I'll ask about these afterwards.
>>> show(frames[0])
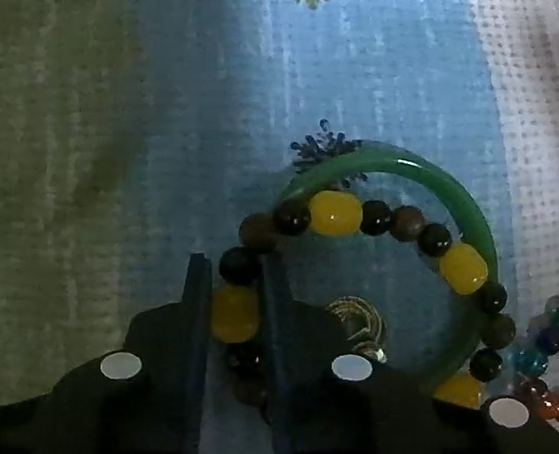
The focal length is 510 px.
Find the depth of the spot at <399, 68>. 15 centimetres.
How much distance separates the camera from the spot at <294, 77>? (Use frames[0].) 14 centimetres.
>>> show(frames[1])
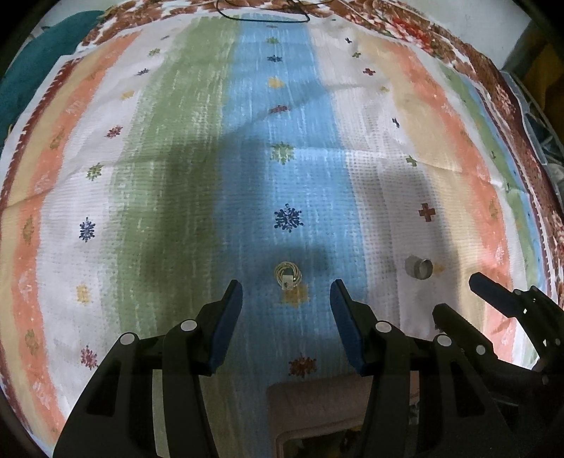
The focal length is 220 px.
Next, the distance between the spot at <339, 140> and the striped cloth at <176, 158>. 15 centimetres.
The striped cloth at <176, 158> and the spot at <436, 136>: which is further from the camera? The spot at <436, 136>.
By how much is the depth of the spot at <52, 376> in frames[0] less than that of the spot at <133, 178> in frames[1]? 3 centimetres.
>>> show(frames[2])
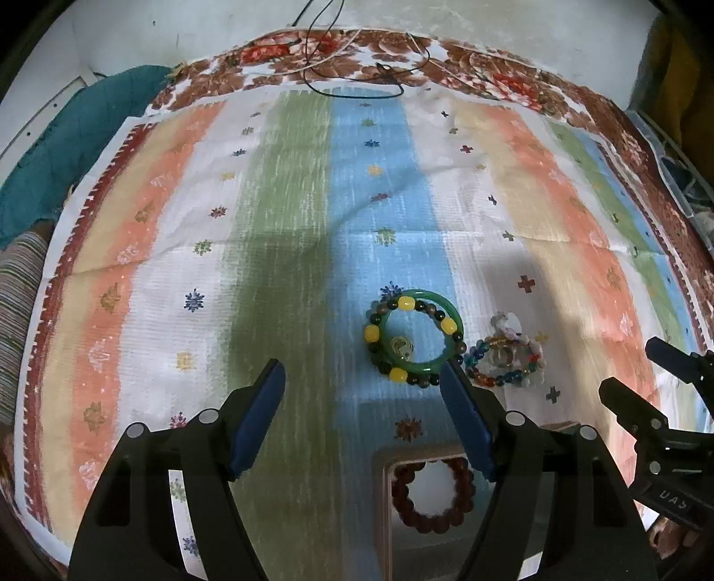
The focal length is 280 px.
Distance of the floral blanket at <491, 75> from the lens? 49 centimetres.
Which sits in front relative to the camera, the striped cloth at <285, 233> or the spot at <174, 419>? The spot at <174, 419>.
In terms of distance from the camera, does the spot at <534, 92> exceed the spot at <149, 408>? Yes.
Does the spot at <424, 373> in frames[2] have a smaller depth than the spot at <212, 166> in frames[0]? No.
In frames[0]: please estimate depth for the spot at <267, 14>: 15 centimetres.
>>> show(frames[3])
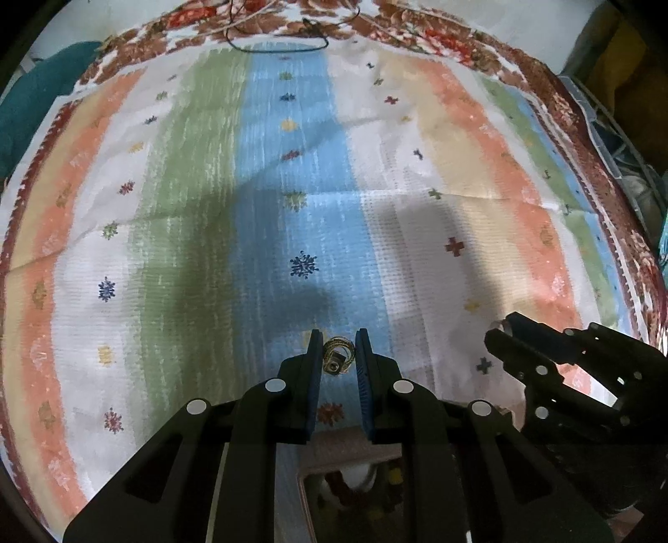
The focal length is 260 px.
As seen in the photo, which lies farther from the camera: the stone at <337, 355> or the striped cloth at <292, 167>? The striped cloth.
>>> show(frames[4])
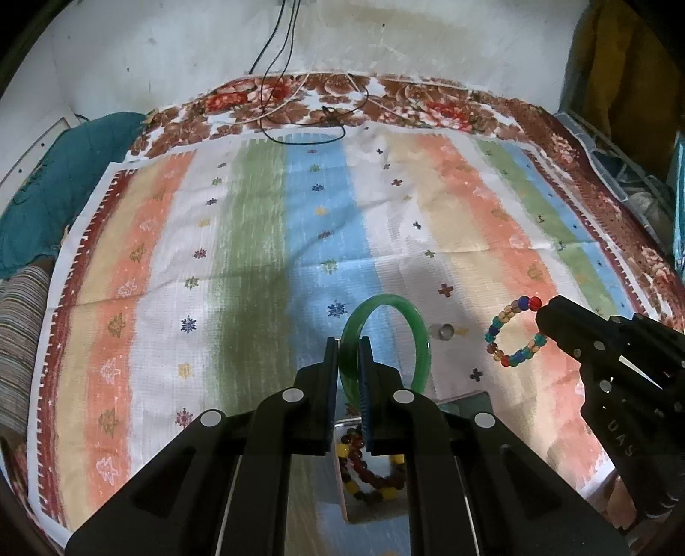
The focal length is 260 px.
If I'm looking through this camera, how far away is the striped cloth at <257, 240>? 36 centimetres.
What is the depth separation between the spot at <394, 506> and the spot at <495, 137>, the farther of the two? 45 centimetres.
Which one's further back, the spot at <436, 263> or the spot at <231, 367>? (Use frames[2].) The spot at <436, 263>.
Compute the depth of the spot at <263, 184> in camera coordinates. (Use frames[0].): 14 centimetres.
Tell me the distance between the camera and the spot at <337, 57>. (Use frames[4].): 61 centimetres.
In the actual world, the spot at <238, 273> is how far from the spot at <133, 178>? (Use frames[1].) 13 centimetres.
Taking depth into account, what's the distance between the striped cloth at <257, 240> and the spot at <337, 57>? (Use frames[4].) 71 centimetres.
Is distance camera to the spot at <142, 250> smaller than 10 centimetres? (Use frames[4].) No.
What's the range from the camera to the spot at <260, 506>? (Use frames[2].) 15 centimetres.
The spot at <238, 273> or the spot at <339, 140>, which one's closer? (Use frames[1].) The spot at <238, 273>.
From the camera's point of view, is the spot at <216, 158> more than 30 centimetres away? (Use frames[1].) No.
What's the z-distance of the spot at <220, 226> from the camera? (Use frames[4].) 37 centimetres.
